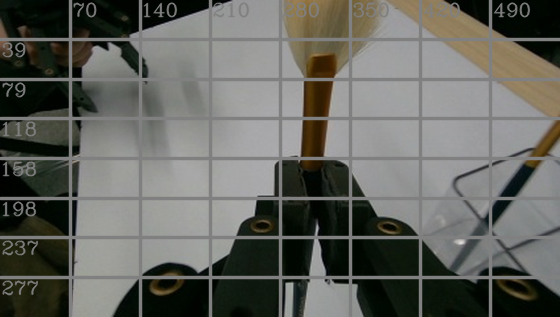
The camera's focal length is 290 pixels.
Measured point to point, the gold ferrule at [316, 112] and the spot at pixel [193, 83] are 0.370 meters apart.
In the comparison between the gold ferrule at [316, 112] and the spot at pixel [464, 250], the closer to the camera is the gold ferrule at [316, 112].
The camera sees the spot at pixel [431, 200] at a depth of 0.263 meters.
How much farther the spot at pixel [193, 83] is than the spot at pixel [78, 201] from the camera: 0.089 meters.
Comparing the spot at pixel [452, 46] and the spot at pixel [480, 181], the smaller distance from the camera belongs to the spot at pixel [480, 181].
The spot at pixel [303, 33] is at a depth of 0.078 meters.
